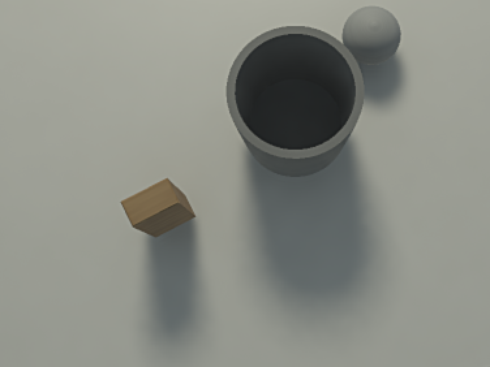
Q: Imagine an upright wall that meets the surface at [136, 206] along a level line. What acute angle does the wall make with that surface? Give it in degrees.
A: 90 degrees
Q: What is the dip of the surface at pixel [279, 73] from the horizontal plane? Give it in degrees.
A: 87 degrees
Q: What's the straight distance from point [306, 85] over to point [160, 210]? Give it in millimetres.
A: 143 mm
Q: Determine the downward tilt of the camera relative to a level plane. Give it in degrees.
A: 80 degrees
